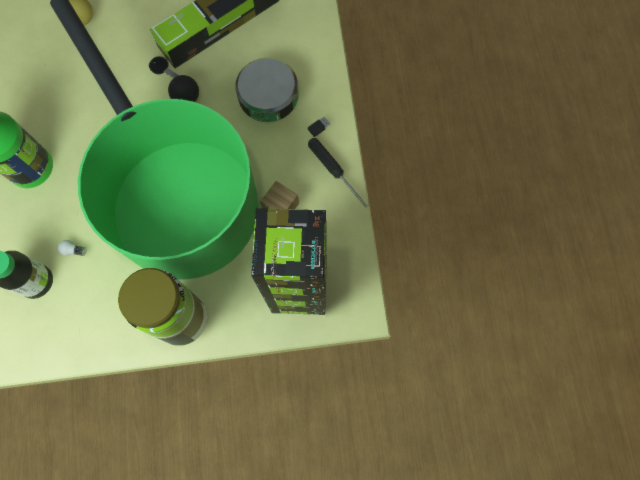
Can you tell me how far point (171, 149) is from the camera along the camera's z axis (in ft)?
2.760

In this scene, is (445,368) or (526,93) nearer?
(445,368)

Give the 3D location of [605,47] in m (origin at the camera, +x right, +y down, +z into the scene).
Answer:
(0.769, -0.519, 1.655)

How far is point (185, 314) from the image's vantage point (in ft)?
2.187

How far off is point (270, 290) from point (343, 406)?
0.841 metres

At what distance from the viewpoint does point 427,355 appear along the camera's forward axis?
1.435m

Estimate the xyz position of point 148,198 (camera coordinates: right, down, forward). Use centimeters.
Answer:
(-22.9, -5.6, 82.2)

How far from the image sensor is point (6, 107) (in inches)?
34.15

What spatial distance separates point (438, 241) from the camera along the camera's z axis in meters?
1.511

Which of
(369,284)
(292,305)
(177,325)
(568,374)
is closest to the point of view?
(177,325)

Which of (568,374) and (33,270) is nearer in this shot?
(33,270)

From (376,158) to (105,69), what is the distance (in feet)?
3.038

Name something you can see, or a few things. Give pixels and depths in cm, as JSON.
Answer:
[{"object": "can", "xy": [267, 89], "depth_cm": 83.0}, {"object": "cube", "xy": [279, 198], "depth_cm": 78.6}]

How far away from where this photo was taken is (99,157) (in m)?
0.749

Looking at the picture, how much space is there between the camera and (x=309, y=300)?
68.6cm

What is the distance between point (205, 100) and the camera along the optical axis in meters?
0.866

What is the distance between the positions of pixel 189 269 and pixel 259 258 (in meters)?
0.195

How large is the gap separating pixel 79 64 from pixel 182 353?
44.7cm
